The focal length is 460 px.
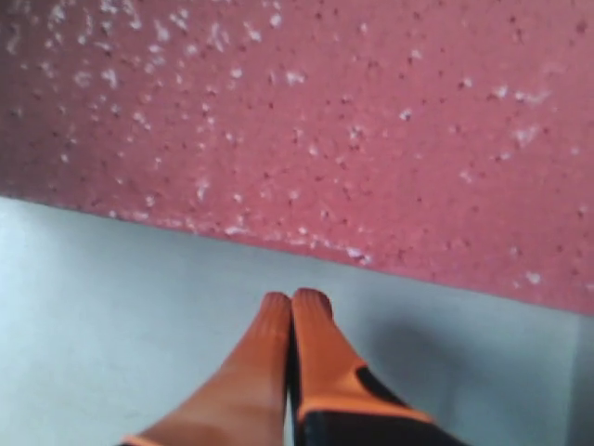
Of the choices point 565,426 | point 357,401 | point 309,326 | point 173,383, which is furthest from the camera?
point 173,383

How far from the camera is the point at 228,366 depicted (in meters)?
0.080

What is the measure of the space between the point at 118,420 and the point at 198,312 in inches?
1.87

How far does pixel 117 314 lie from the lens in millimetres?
167

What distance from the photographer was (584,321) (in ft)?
0.460

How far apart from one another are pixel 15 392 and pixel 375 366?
0.437 ft

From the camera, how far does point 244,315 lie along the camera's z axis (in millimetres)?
159

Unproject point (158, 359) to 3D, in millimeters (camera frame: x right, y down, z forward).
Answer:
(-49, 55, 163)

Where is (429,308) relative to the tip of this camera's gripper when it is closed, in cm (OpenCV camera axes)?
(4.4, 0.2, 2.8)

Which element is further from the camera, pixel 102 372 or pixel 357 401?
pixel 102 372

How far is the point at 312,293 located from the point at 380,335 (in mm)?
50

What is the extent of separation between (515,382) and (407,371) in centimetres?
3.2

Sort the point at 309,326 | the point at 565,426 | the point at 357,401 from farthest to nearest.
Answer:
1. the point at 565,426
2. the point at 309,326
3. the point at 357,401

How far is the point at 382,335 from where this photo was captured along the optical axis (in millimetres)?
150

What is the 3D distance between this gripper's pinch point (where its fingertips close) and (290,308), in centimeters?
1.8

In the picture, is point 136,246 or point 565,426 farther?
point 136,246

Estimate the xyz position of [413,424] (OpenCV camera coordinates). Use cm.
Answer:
(1.6, 3.1, 6.4)

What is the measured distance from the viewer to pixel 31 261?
6.89 inches

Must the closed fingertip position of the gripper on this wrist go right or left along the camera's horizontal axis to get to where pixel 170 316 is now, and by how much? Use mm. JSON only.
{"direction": "left", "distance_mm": 44}

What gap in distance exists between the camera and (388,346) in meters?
0.150

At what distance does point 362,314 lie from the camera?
0.152 metres

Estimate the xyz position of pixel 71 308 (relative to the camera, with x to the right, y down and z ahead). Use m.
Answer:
(-0.083, 0.039, 0.170)

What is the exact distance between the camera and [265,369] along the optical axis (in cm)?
7.9

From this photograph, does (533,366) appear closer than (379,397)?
No

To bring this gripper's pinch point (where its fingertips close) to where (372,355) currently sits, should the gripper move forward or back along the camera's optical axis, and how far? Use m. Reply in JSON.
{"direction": "forward", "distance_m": 0.030}

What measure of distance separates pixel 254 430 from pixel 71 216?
14.0 centimetres
